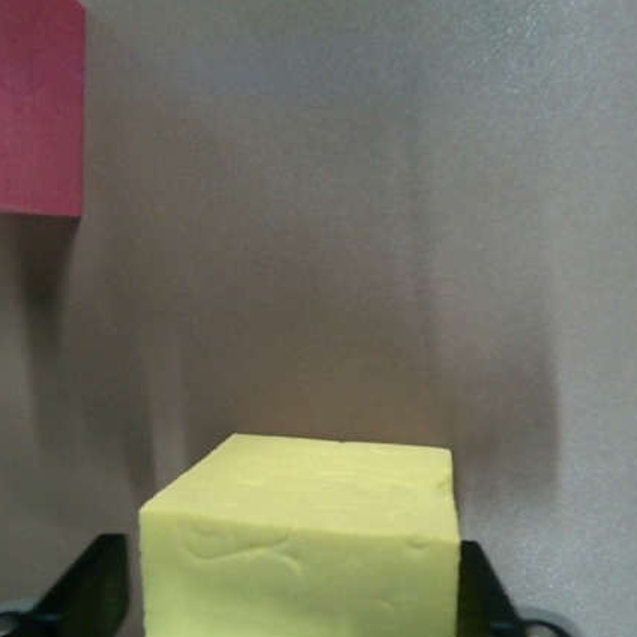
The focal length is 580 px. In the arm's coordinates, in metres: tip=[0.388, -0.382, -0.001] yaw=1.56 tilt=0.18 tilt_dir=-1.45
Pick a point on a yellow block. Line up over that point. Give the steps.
Yellow block: at (299, 558)
Going straight down, the gripper lands at: (289, 573)
Error right in the picture ≈ 0.015 m
Error up in the picture ≈ 0.029 m
Picture right, in the arm's axes = (cos(yaw), sin(yaw)) = (cos(1.56), sin(1.56)) = (0.011, 1.000)
Picture up, in the arm's axes = (-sin(yaw), cos(yaw)) = (-1.000, 0.011)
Move = error right × picture right + error up × picture up = 0.015 × (0.011, 1.000) + 0.029 × (-1.000, 0.011) = (-0.029, 0.015) m
Goal = tip + move = (0.388, -0.382) + (-0.029, 0.015) = (0.359, -0.367) m
Distance to move = √((-0.029)² + 0.015²) = 0.033 m
Already lined up (within 0.02 m)? 0.033 ≥ 0.02, so no
